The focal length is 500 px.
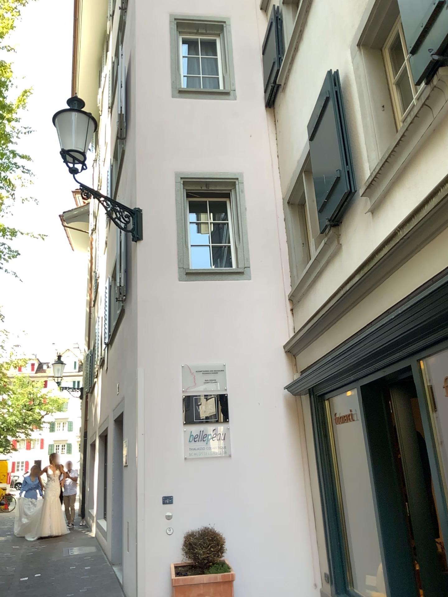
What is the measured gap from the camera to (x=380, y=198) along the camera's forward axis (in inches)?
131

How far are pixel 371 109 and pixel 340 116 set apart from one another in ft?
1.20

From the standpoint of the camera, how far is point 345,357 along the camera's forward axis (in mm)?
3543

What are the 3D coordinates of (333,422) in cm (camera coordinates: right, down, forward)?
(102, 118, 467)

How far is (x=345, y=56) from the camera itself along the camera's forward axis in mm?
4016

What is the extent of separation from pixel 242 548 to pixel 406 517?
1.63 meters

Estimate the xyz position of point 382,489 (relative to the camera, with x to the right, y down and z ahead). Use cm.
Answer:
(121, 148, 382)

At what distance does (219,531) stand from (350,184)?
332 centimetres

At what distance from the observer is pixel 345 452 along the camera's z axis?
4.59 meters

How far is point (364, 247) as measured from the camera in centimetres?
362

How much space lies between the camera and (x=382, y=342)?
307 centimetres

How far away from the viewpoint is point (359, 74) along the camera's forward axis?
3848 millimetres

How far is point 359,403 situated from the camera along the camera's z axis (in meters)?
4.10

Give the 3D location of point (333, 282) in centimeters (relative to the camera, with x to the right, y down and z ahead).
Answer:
(93, -12, 423)

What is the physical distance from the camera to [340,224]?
13.5 feet
